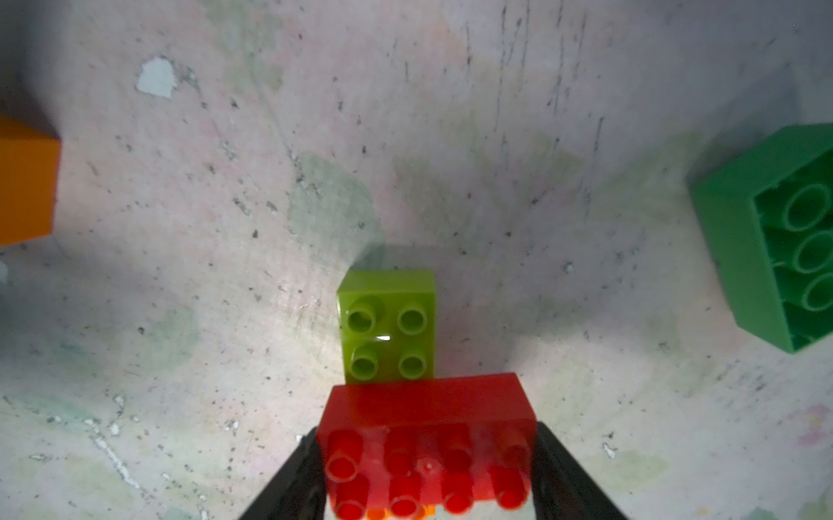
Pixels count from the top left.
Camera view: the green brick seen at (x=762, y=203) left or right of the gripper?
right

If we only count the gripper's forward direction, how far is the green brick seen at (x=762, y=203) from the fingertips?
21 mm

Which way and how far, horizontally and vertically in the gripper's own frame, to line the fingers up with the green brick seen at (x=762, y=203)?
97 mm right / 66 mm up

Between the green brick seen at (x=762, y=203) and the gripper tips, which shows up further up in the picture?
the green brick seen at (x=762, y=203)

